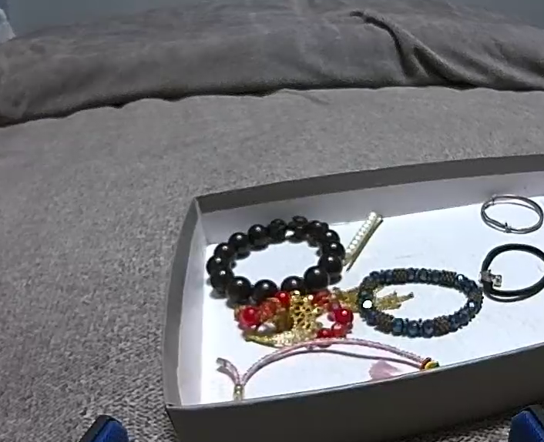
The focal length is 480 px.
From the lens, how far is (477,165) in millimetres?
322

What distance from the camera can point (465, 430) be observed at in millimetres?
154

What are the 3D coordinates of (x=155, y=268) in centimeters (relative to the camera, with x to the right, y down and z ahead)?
(-7.4, 2.8, 29.3)

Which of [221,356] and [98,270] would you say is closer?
[221,356]

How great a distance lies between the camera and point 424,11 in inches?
45.71

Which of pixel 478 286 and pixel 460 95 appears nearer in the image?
pixel 478 286

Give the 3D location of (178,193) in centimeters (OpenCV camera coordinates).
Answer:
(-7.9, -2.4, 39.7)

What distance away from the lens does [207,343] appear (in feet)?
0.737

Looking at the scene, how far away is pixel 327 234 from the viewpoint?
0.958 feet

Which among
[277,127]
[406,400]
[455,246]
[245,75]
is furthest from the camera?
[245,75]

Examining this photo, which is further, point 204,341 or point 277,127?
point 277,127

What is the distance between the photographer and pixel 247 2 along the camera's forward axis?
1227 mm

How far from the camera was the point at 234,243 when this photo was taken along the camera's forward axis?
297 millimetres

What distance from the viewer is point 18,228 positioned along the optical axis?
0.378 metres

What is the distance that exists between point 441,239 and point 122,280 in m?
0.203

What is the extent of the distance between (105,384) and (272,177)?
0.252 meters

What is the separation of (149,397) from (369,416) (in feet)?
0.329

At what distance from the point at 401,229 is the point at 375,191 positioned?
0.105 ft

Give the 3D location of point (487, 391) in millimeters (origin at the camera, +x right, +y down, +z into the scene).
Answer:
(77, 60, 149)

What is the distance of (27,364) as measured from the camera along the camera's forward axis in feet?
0.722

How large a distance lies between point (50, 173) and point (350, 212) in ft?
1.168

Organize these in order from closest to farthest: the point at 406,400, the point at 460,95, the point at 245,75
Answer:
the point at 406,400, the point at 460,95, the point at 245,75

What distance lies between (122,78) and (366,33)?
1.351ft
